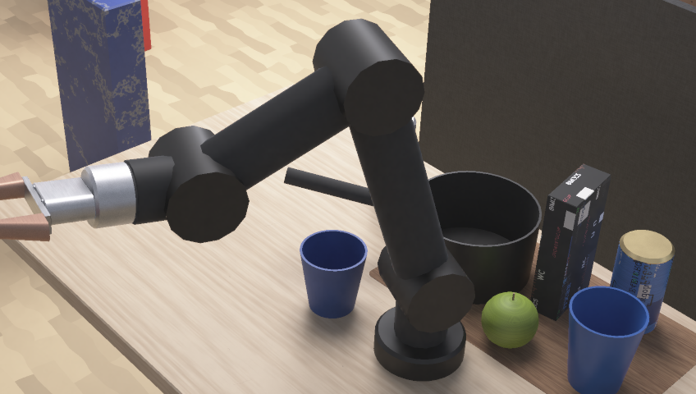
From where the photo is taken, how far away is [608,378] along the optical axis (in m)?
1.262

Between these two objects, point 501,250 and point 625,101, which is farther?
point 625,101

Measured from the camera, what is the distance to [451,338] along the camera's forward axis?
1.311 meters

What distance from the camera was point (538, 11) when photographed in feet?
6.123

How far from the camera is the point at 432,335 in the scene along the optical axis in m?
1.287

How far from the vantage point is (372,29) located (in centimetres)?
108.7

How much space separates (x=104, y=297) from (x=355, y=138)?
0.466m

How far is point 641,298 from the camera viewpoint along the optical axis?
1.339 metres

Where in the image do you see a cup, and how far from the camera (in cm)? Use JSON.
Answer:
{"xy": [332, 285], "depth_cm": 134.4}

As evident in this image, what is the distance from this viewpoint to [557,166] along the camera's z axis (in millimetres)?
1965

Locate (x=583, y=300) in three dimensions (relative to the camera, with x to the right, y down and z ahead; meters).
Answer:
(0.275, 0.121, 1.287)

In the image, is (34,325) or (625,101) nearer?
(625,101)

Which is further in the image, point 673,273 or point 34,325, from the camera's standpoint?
point 34,325

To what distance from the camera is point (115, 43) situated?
7.818ft

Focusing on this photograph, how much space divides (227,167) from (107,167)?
0.115 meters

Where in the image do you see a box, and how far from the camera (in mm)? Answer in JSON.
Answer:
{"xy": [569, 240], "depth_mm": 1323}

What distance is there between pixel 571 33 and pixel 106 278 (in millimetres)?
876

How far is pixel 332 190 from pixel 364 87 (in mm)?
404

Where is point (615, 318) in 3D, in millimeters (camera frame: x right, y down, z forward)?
(315, 143, 1298)
